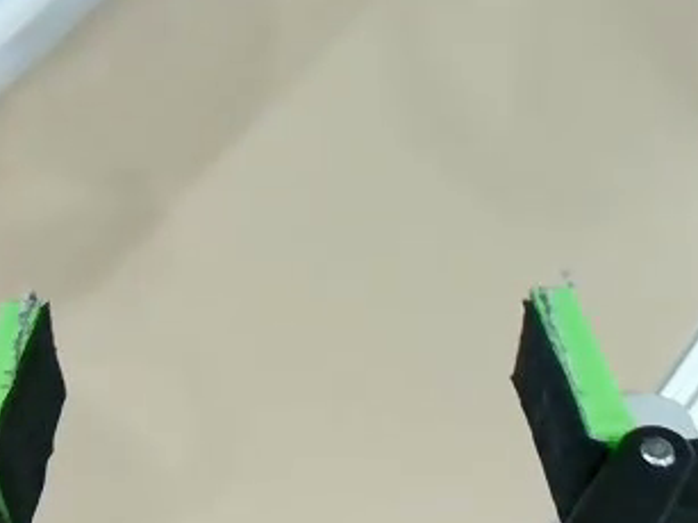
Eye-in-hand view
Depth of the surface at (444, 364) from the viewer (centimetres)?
42.8 centimetres

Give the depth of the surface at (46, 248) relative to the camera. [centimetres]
40.0 centimetres

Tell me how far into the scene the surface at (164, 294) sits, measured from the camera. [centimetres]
40.8 centimetres

